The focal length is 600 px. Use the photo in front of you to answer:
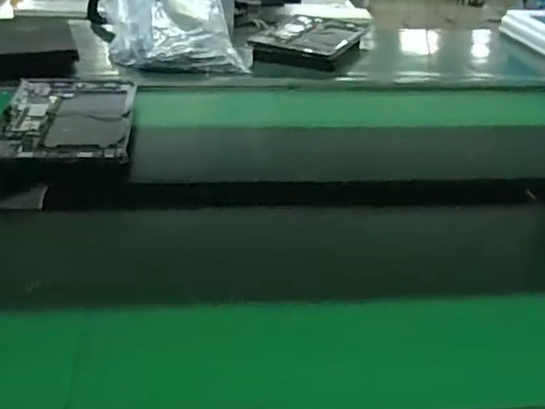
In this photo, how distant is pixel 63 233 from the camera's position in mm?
667

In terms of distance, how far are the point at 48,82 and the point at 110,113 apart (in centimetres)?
14.4

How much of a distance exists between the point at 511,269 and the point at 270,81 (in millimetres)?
558

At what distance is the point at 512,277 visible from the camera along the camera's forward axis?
1116mm

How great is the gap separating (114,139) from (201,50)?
32.1cm

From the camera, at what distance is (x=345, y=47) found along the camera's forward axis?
1.106 metres

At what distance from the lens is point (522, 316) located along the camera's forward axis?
3.643ft

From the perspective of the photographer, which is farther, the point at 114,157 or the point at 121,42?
the point at 121,42

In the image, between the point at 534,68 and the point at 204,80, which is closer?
the point at 204,80

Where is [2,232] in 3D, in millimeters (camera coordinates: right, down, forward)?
(-289, 30, 643)

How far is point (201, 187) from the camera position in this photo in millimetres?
806

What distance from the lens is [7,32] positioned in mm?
995

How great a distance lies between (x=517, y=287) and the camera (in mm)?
1119

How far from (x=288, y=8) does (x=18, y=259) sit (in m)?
1.128

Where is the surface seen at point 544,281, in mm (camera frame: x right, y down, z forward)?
(493, 139, 1107)

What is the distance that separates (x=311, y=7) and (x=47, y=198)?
1.151 meters

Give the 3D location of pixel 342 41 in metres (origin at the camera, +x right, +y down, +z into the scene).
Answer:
(0.130, -0.303, 1.123)

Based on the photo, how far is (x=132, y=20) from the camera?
101.9 centimetres

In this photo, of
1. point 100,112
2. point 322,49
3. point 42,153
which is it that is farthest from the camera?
point 322,49

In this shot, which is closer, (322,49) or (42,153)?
(42,153)

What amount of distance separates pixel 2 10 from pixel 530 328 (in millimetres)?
1364

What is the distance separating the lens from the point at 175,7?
107.0cm

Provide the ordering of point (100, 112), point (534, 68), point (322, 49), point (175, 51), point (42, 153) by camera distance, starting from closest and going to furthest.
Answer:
point (42, 153), point (100, 112), point (175, 51), point (322, 49), point (534, 68)
